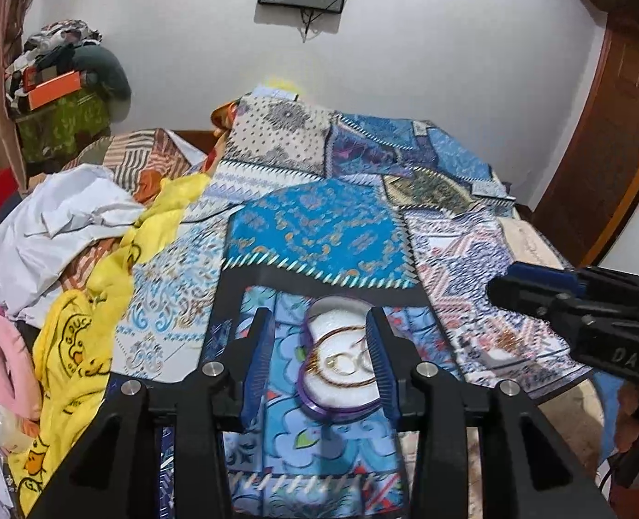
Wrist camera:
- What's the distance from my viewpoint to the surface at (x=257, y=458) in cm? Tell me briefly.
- It's about 15.5 centimeters away.
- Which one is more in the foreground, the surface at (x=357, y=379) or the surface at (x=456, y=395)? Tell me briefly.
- Looks like the surface at (x=456, y=395).
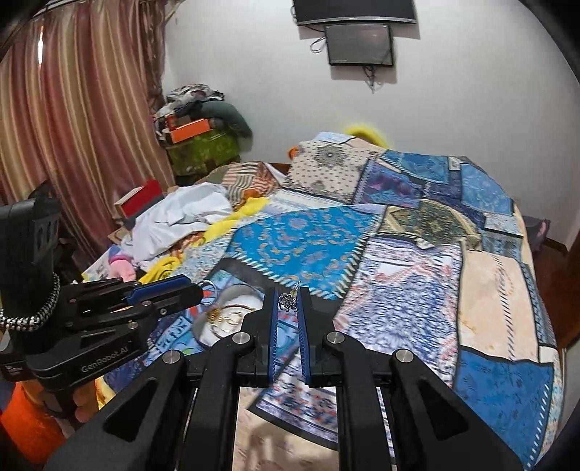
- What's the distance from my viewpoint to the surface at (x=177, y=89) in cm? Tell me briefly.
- It's about 134.8 centimeters away.
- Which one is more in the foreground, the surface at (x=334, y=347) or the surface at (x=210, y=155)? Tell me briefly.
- Looks like the surface at (x=334, y=347).
